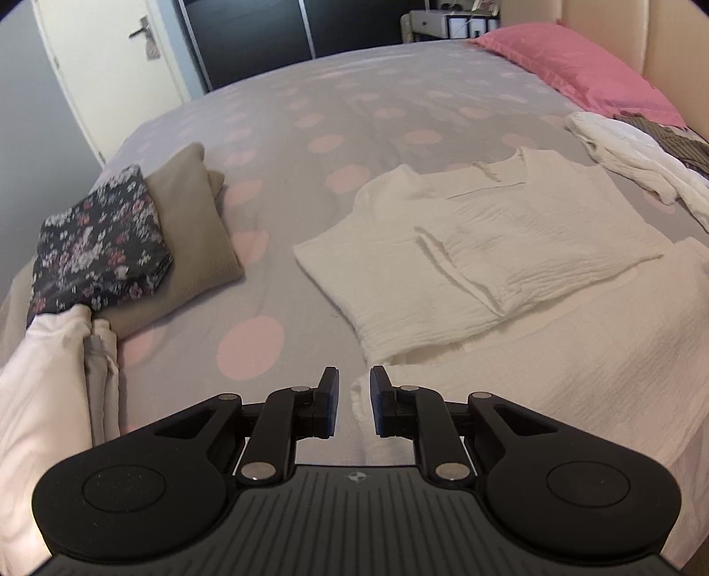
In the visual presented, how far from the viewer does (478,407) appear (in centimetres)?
8.7

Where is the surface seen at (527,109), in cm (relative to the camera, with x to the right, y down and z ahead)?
(39.9, -43.6, 60.7)

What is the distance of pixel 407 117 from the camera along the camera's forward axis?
61.5 cm

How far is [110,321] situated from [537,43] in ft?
4.506

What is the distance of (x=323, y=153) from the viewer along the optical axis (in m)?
0.544

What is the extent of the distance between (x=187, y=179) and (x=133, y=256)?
0.502 ft

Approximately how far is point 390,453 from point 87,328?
0.344 metres

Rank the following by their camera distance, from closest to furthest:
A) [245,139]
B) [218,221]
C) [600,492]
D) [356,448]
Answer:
1. [600,492]
2. [356,448]
3. [218,221]
4. [245,139]

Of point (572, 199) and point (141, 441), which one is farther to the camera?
point (572, 199)

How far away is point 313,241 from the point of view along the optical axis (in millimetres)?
377

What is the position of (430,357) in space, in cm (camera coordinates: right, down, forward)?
(6.3, 5.2, 27.6)

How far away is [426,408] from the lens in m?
0.091

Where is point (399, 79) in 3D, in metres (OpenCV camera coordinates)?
(0.122, -0.632, 0.810)

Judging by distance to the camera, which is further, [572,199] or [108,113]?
[108,113]

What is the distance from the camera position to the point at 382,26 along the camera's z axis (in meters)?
1.792

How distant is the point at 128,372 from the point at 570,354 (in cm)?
46.0

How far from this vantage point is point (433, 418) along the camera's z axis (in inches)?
3.30

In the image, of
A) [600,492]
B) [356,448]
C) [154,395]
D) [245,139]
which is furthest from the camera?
[245,139]

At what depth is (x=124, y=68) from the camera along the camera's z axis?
4.623 ft

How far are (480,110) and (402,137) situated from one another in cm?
23.3

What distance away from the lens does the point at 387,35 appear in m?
1.850

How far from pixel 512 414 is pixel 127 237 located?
1.406 feet

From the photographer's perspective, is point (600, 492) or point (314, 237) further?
point (314, 237)
